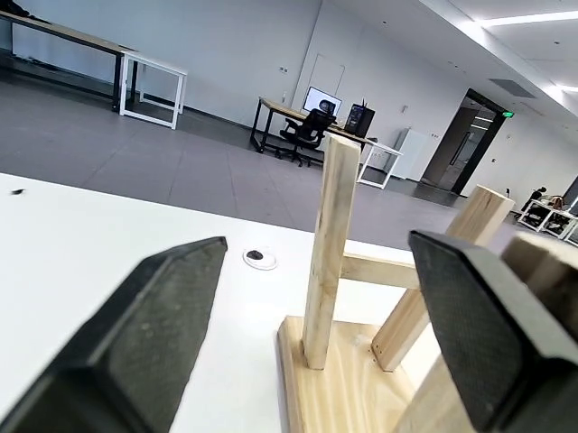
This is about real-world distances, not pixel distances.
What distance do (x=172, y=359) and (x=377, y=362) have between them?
0.315 m

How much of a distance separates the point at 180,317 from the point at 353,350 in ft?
0.993

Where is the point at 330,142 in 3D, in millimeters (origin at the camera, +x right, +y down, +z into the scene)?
(23, -63, 195)

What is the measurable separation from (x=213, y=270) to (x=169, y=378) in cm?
3.5

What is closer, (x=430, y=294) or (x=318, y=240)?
(x=430, y=294)

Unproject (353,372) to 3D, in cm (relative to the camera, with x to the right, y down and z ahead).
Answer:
(6.1, 15.5, 30.1)

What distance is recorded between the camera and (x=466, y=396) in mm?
64

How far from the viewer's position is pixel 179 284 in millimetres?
68

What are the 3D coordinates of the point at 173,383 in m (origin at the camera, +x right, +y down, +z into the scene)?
(-0.029, 0.036, 0.064)

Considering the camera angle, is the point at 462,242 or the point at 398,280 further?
the point at 398,280

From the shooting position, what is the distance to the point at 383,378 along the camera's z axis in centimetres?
30.8

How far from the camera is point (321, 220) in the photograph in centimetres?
21.9

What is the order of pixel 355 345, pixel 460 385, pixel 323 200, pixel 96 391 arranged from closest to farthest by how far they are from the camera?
pixel 96 391
pixel 460 385
pixel 323 200
pixel 355 345

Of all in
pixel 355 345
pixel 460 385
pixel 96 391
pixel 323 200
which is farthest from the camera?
pixel 355 345

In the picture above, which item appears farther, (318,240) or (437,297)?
(318,240)

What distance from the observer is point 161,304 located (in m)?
0.060

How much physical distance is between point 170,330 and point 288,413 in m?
0.244

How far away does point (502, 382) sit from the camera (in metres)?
0.052

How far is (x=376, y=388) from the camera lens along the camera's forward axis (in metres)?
0.292

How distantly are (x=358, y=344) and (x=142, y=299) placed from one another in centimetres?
32.9

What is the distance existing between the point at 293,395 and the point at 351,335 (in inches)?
4.65

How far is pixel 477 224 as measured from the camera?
23.8 cm

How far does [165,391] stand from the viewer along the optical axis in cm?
6.1
